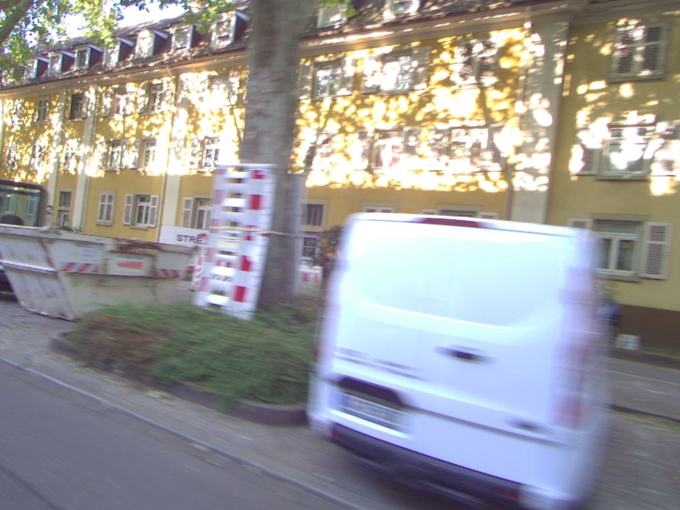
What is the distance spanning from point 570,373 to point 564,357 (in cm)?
9

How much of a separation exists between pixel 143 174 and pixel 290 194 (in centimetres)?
2077

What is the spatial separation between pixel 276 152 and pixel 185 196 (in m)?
18.1

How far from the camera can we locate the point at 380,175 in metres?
18.3

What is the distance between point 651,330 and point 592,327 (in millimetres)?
13904

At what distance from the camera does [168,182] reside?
23752mm

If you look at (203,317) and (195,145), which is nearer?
(203,317)

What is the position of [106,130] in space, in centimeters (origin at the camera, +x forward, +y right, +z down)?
(2665, -1334, -686)

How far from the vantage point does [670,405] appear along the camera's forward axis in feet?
23.6

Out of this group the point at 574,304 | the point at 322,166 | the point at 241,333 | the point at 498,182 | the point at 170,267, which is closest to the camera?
the point at 574,304

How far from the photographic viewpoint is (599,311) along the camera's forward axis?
9.89 feet

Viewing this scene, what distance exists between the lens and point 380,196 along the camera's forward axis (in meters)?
18.2

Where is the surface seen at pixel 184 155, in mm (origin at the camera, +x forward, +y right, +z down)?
(23411, -7753, -4774)

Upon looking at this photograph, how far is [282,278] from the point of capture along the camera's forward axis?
6599 mm

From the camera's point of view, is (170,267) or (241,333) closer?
(241,333)

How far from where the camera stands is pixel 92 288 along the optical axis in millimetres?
8056

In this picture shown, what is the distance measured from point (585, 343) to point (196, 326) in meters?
4.24

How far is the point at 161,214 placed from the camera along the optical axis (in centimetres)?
2377

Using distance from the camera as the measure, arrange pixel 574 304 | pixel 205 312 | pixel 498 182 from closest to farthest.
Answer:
pixel 574 304 < pixel 205 312 < pixel 498 182

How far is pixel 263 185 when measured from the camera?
622 centimetres

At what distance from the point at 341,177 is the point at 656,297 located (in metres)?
11.1

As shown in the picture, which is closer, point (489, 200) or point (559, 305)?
point (559, 305)

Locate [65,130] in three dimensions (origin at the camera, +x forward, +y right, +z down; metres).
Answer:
(28.30, -16.70, -7.31)
